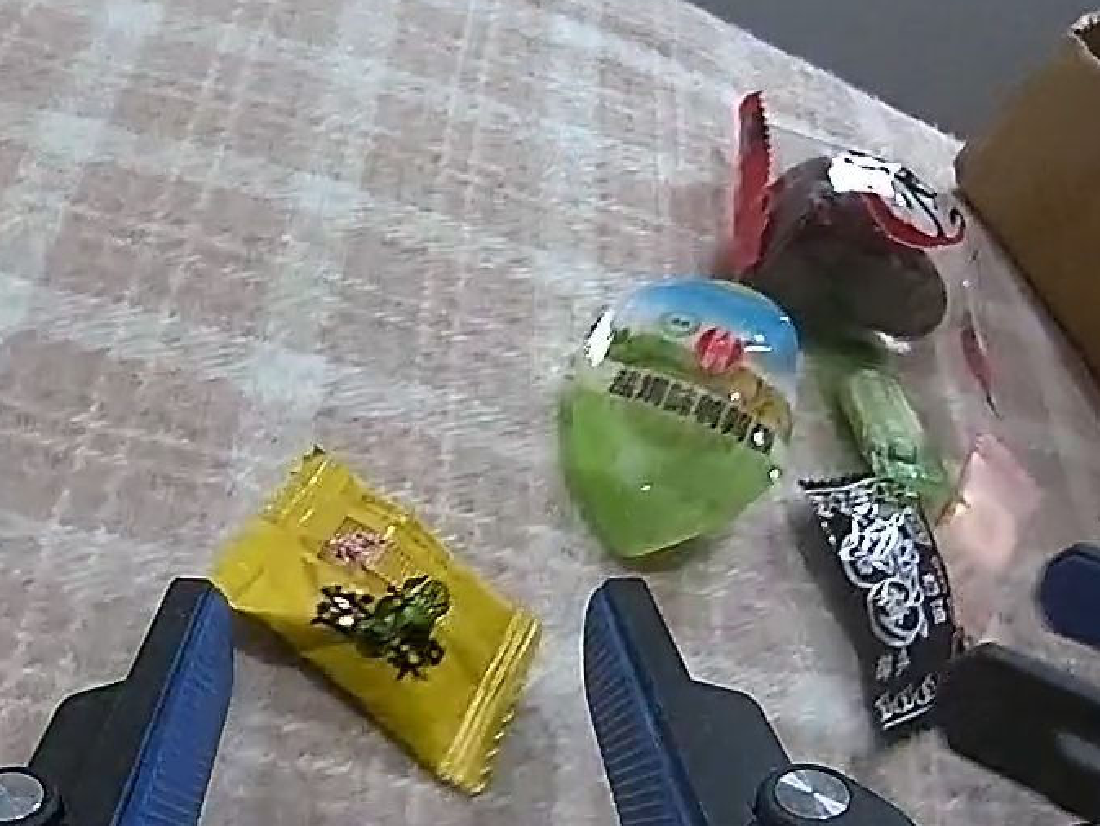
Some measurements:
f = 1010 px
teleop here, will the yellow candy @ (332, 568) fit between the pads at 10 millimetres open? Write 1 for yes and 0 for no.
0
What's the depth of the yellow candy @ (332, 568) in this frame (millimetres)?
roughly 129 millimetres
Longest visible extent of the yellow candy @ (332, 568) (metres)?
roughly 0.045 metres
